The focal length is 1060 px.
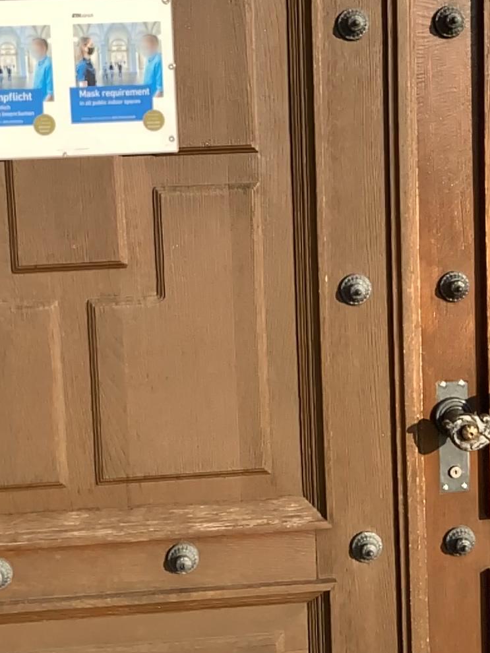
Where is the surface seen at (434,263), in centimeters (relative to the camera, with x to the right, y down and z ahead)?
(37, -13, 210)

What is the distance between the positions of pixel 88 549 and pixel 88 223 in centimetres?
65

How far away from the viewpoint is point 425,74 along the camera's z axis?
6.62 feet

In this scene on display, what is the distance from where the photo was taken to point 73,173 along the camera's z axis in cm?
201

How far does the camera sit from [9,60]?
1.95m

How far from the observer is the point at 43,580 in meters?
2.17

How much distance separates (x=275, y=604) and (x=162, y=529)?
28 centimetres

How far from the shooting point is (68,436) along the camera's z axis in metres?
2.12

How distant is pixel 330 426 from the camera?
2.15 meters

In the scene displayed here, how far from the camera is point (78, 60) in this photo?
1.96 metres

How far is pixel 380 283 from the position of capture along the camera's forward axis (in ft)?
6.84

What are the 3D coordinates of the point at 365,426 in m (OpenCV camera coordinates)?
(0.24, 0.20, 2.15)

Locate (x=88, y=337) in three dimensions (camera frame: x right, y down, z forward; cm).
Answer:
(-31, 2, 209)

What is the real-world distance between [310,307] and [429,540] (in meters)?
0.54

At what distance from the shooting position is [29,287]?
2049mm
